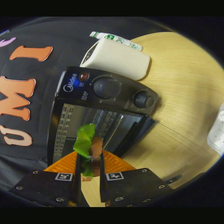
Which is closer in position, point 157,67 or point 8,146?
point 157,67

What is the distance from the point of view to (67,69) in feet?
0.365

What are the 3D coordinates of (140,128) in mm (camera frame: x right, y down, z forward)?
(60, 38, 207)

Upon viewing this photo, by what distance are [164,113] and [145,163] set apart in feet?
0.403

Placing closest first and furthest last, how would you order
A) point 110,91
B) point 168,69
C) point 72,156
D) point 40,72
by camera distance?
point 72,156, point 110,91, point 168,69, point 40,72

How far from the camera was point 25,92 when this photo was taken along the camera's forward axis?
1.531 feet

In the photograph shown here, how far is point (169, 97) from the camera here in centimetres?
17.8

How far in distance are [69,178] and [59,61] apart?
670 millimetres

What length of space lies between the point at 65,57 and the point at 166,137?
0.672 metres

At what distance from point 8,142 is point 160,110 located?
1.104 meters

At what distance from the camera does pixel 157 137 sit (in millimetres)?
182

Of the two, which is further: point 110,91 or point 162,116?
point 162,116

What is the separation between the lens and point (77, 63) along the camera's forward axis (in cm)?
55.3

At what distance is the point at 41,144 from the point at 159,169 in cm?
89.1

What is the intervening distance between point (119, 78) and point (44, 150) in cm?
95.8

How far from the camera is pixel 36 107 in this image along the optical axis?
547mm

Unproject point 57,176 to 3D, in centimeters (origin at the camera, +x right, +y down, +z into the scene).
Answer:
(-4.2, 6.2, 5.9)

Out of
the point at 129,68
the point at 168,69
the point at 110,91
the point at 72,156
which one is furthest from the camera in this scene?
the point at 129,68

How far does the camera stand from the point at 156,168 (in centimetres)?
15.2

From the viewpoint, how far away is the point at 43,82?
1.661 feet

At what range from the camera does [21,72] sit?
39.8cm

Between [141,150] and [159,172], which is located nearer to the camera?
[159,172]

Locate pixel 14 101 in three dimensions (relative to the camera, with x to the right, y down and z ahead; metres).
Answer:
(-0.636, -0.091, 0.445)
